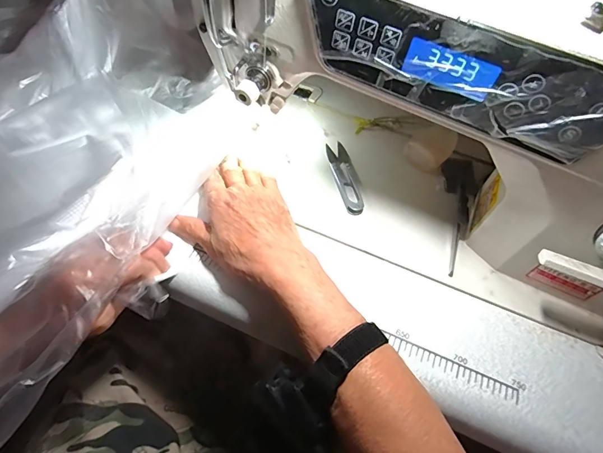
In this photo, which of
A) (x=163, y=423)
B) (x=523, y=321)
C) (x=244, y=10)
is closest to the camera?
(x=244, y=10)

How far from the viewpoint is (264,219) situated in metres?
0.333

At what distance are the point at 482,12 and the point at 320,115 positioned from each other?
255 millimetres

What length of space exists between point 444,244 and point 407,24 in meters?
0.218

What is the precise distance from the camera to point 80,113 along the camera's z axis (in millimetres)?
354

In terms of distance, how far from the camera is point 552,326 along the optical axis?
0.340 m

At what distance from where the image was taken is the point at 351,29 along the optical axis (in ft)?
0.813

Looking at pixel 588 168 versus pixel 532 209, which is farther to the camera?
pixel 532 209

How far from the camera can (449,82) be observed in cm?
24.9

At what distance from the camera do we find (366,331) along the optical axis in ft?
0.916

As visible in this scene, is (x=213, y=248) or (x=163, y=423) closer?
(x=213, y=248)

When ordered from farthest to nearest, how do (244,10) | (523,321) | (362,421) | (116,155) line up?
(523,321) → (116,155) → (244,10) → (362,421)

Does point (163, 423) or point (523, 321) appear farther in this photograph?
point (163, 423)

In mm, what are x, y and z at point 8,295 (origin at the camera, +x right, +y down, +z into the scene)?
(-196, 46, 256)

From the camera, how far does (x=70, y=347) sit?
25.7 cm

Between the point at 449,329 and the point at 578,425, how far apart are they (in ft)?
0.375

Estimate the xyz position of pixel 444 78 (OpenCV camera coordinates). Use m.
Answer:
(0.092, -0.096, 0.248)

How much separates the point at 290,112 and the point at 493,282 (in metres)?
0.284

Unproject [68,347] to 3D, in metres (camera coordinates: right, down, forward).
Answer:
(-0.156, 0.081, 0.257)

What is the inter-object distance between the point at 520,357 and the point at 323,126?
0.305 m

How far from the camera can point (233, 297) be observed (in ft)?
1.097

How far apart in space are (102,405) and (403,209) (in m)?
0.410

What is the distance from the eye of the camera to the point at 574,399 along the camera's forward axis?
30.8 cm
